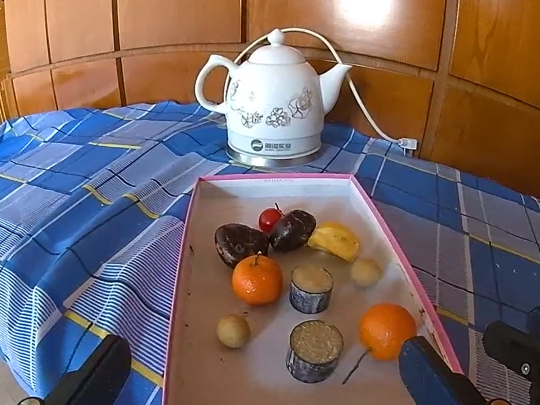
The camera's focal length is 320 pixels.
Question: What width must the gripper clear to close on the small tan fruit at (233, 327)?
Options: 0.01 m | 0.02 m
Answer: 0.02 m

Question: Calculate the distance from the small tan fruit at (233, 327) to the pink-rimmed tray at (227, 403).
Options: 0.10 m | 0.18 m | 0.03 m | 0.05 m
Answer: 0.05 m

